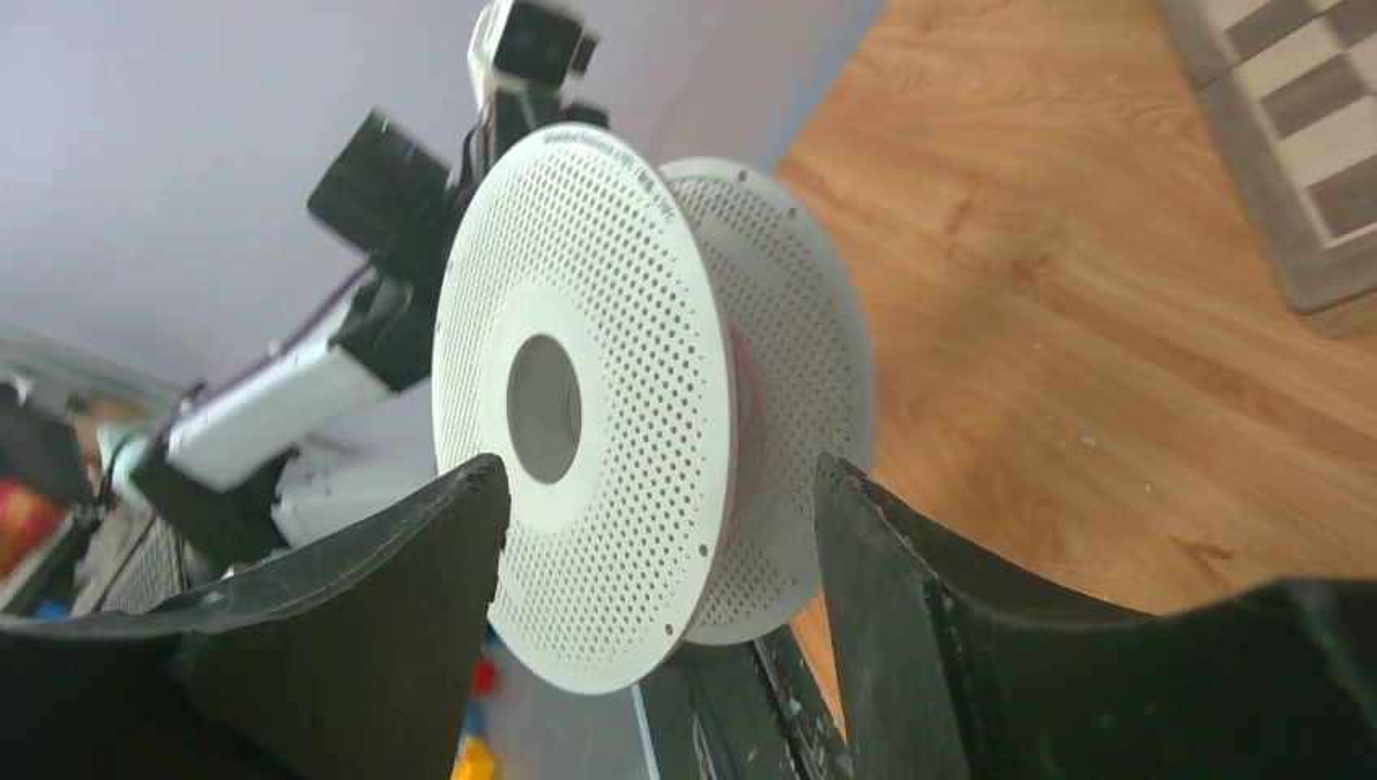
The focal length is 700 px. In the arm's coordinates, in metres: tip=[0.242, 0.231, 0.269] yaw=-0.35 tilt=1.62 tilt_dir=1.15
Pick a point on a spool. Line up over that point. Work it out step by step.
Spool: at (651, 366)
Where the gripper would land: (1205, 729)
Gap right in the image ≈ -0.017 m
Gap up in the image ≈ 0.053 m
Image right, in the arm's axes = (cos(yaw), sin(yaw)) = (cos(-0.35), sin(-0.35)) = (0.939, -0.343)
Image up, in the arm's axes = (-sin(yaw), cos(yaw)) = (0.343, 0.939)
Move = gap right * image right + gap up * image up = -0.017 * (0.939, -0.343) + 0.053 * (0.343, 0.939) = (0.002, 0.056) m
New position = tip + move = (0.242, 0.231) + (0.002, 0.056) = (0.244, 0.287) m
Length of the move = sqrt(0.002^2 + 0.056^2) = 0.056 m
Lined up to begin with (within 0.02 m)? 0.056 >= 0.02, so no
